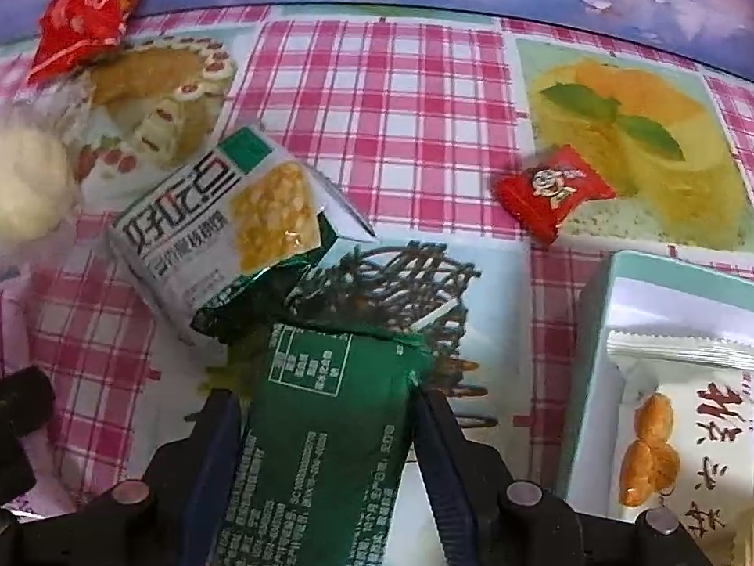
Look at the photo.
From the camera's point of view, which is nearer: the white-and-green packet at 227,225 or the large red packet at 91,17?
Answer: The white-and-green packet sits closer.
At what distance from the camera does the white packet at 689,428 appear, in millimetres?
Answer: Roughly 101 mm from the viewpoint.
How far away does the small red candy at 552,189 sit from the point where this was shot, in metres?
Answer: Estimated at 0.151 m.
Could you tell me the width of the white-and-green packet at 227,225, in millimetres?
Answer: My estimate is 66 mm.
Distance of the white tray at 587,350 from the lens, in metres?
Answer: About 0.115 m from the camera.
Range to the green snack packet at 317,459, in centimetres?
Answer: The camera is 9.9 cm from the green snack packet at 317,459.
